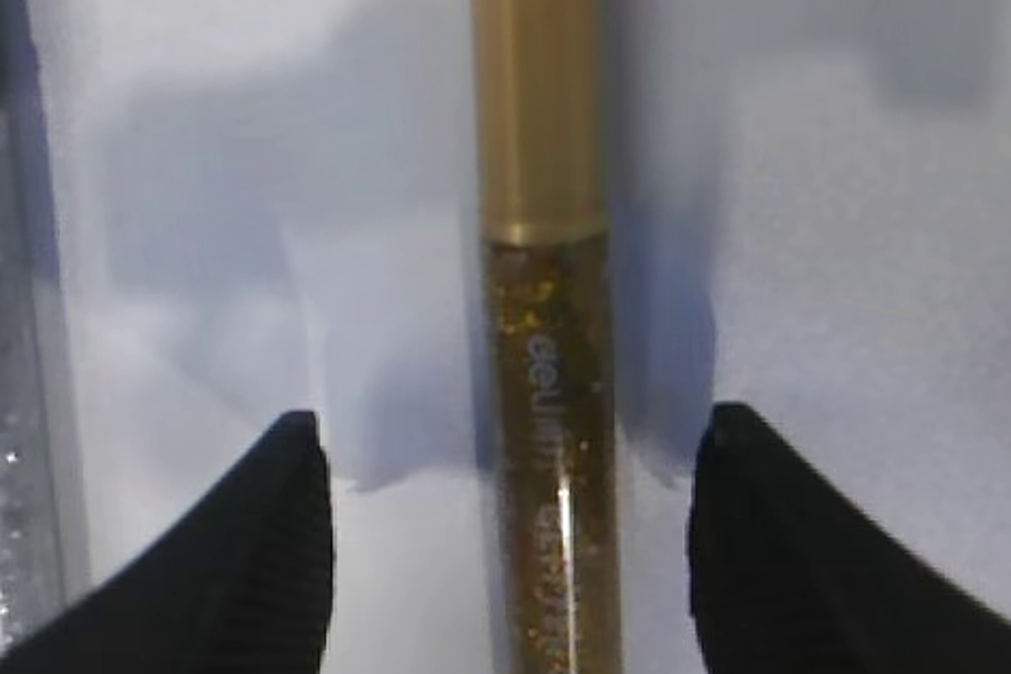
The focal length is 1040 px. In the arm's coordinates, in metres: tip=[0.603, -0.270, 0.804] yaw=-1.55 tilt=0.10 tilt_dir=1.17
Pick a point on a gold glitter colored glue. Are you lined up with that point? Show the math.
Gold glitter colored glue: pixel (542, 193)
Spot straight below the gripper: (505, 437)
Offset right in the picture ≈ 0.005 m
Offset up in the picture ≈ 0.031 m
Picture right, in the arm's axes = (cos(yaw), sin(yaw)) = (cos(-1.55), sin(-1.55)) = (0.021, -1.000)
Picture up, in the arm's axes = (-sin(yaw), cos(yaw)) = (1.000, 0.021)
Move = offset right * picture right + offset up * picture up = 0.005 * (0.021, -1.000) + 0.031 * (1.000, 0.021) = (0.031, -0.004) m
New position = tip + move = (0.603, -0.270) + (0.031, -0.004) = (0.634, -0.274) m
Distance to move = sqrt(0.031^2 + (-0.004)^2) = 0.031 m
Lined up (within 0.02 m)? 0.031 >= 0.02, so no
